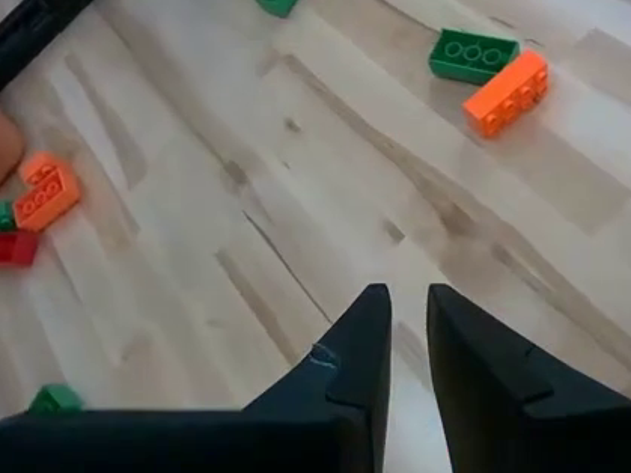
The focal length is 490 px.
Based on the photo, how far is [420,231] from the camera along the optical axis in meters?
0.365

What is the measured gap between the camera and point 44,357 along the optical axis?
487 millimetres

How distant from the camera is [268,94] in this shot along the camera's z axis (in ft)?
1.537

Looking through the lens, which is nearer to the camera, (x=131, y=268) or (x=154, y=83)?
(x=131, y=268)

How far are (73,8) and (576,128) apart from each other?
609mm

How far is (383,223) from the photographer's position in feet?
1.247

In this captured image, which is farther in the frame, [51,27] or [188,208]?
[51,27]

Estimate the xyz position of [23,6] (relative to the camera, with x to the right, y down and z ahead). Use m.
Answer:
(-0.368, -0.292, 0.656)

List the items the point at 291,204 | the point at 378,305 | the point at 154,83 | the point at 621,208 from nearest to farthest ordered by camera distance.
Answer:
the point at 378,305 → the point at 621,208 → the point at 291,204 → the point at 154,83

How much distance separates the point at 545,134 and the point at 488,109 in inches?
1.97

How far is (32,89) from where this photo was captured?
2.070 ft

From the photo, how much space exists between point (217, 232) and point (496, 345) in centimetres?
39.0

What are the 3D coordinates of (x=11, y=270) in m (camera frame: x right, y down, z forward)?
(-0.312, 0.035, 0.544)

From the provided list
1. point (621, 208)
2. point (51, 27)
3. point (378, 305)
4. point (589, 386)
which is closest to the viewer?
point (589, 386)

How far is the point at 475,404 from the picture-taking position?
73 mm

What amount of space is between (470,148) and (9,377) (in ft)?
1.547

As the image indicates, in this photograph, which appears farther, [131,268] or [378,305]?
[131,268]

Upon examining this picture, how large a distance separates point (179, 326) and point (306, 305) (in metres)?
0.118

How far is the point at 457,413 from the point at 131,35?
2.009ft

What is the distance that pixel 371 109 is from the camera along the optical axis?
41.6 cm

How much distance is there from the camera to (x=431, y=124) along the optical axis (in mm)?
387

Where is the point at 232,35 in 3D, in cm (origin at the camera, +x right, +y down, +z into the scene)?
(-8.4, -20.8, 51.3)

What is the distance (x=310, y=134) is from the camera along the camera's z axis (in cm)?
43.4
